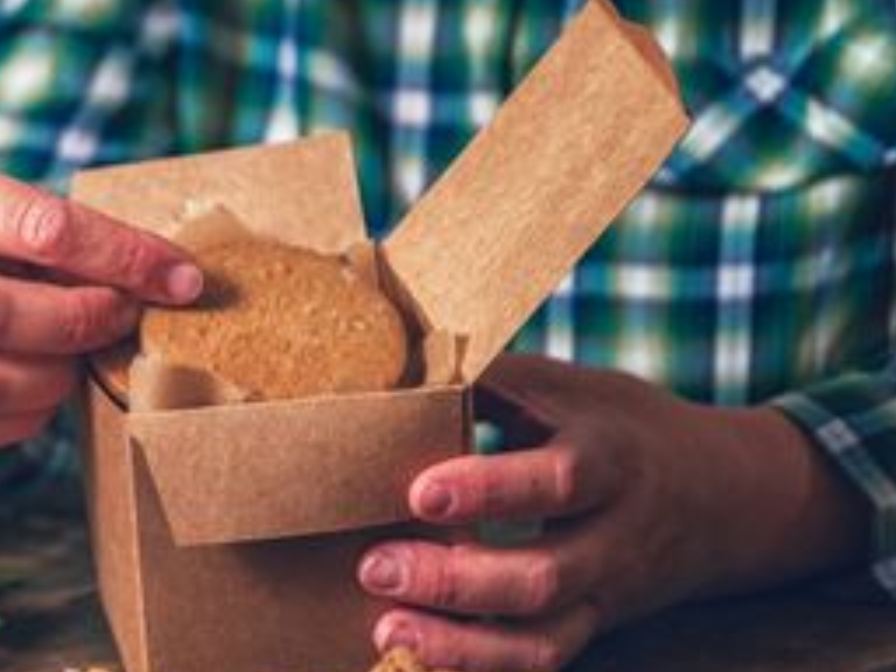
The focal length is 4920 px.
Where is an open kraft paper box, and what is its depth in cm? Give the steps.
Location: (341, 467)
Endpoints: (124, 663), (621, 19)
Size in the image = sqrt((621 - 124)^2 + (663 - 19)^2) = 813 px
True size: about 23.5 cm
Distance = focal length * true size / size in the image = 4920 * 23.5 / 813 = 142.2 cm
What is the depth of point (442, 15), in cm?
180.6
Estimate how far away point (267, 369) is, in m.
1.410
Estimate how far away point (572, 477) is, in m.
1.457
